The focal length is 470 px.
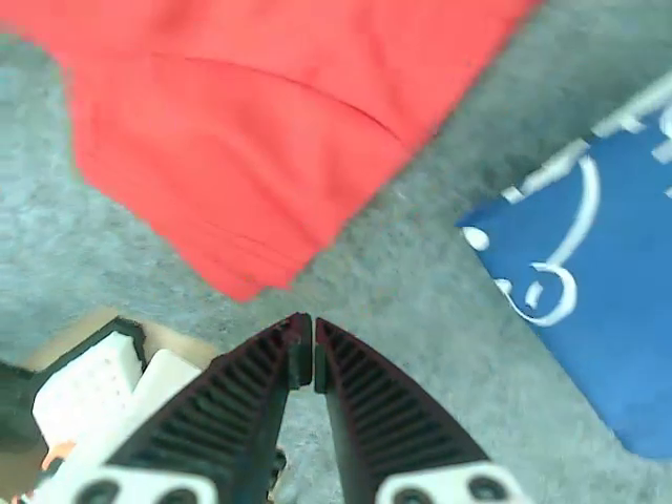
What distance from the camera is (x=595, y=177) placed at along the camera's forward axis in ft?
0.554

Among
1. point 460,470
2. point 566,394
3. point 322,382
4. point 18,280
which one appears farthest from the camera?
point 566,394

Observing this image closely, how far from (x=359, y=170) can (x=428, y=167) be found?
0.032 m

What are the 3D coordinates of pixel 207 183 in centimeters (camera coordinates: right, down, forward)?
(-5.7, -2.8, 19.4)

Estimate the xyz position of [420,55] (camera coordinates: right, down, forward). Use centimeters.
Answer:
(2.9, -7.6, 18.2)

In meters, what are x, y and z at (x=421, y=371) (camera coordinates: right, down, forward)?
(0.040, 0.062, 0.249)

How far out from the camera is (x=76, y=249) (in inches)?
8.61

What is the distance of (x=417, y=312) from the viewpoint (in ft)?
0.768

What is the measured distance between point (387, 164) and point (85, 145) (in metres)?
0.123

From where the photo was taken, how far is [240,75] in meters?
0.183

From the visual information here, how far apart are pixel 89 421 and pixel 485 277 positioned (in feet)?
0.681

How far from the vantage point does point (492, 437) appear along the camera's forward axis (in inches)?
10.60

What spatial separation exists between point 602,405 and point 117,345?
0.225m

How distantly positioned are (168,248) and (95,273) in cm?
3.8

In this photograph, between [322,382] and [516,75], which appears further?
[516,75]

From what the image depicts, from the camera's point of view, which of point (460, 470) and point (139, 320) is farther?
point (139, 320)

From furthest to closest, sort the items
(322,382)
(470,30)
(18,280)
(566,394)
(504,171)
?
1. (566,394)
2. (18,280)
3. (504,171)
4. (470,30)
5. (322,382)

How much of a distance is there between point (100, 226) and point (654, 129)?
0.223 meters

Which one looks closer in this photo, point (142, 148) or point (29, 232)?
point (142, 148)

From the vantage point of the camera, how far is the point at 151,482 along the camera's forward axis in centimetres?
7.2

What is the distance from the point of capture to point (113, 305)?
231 mm

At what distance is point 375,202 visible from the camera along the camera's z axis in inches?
8.26

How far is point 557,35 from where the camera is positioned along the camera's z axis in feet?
0.594
